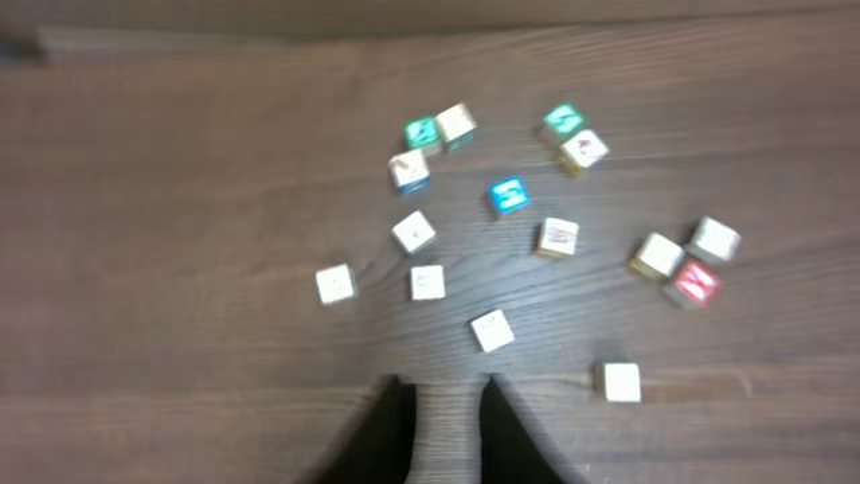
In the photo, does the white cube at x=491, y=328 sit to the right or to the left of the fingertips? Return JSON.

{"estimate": "right"}

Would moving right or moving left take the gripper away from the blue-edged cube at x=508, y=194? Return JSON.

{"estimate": "left"}

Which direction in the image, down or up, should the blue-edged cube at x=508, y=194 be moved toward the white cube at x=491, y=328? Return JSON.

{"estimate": "down"}

